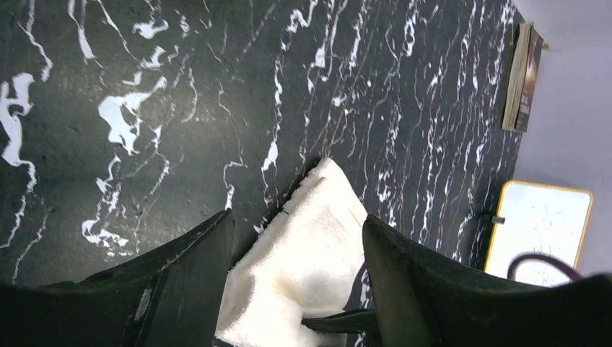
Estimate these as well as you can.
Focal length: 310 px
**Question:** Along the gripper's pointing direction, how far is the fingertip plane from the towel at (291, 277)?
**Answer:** 3.5 cm

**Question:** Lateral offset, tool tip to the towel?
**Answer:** Left 0.6 cm

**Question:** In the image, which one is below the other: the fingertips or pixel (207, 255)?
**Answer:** Pixel (207, 255)

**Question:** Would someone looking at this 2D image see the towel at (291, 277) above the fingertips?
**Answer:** No

